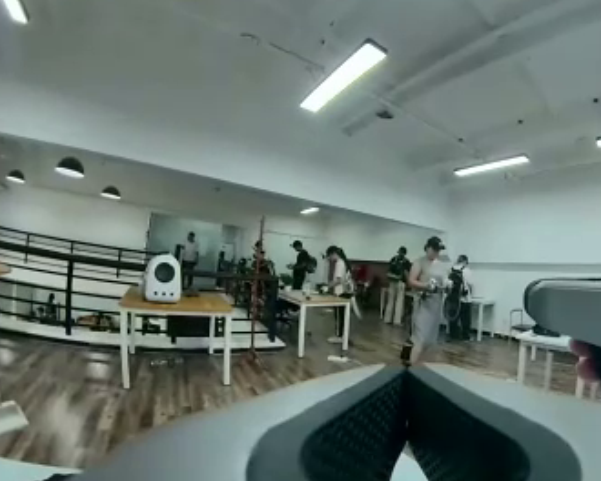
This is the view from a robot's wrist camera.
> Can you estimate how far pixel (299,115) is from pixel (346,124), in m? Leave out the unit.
0.73
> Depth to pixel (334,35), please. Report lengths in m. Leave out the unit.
2.55
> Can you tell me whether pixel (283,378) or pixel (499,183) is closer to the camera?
pixel (283,378)
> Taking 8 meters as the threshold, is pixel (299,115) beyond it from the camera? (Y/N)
N
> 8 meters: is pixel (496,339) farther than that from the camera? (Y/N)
N
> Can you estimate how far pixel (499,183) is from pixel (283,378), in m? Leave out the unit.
4.84
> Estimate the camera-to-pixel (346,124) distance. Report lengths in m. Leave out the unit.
4.04
